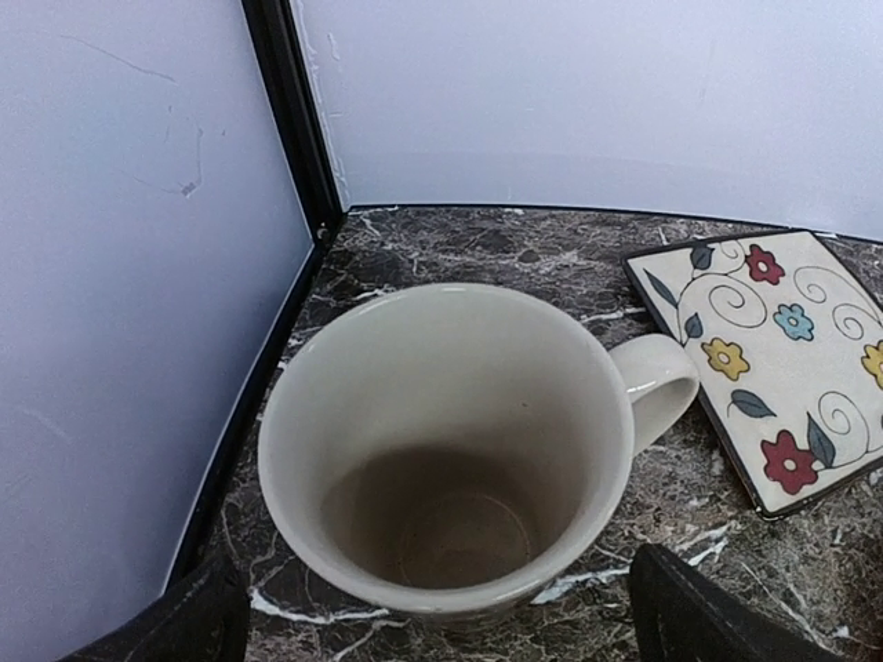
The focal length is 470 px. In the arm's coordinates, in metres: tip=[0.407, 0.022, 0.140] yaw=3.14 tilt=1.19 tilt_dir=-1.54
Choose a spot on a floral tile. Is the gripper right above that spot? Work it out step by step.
Floral tile: pixel (780, 327)
Spot straight below the gripper: (440, 583)
Gap right in the image ~ 0.235 m
Gap up in the image ~ 0.164 m
Image right, in the arm's axes = (cos(yaw), sin(yaw)) = (cos(3.14), sin(3.14)) = (-1.000, 0.002)
Image up, in the arm's axes = (-sin(yaw), cos(yaw)) = (-0.002, -1.000)
Move = gap right * image right + gap up * image up = 0.235 * (-1.000, 0.002) + 0.164 * (-0.002, -1.000) = (-0.235, -0.164) m
Target = tip + move = (0.407, 0.022) + (-0.235, -0.164) = (0.172, -0.142) m
Length of the move = sqrt((-0.235)**2 + (-0.164)**2) = 0.287 m
Lined up (within 0.02 m)? 0.287 >= 0.02, so no
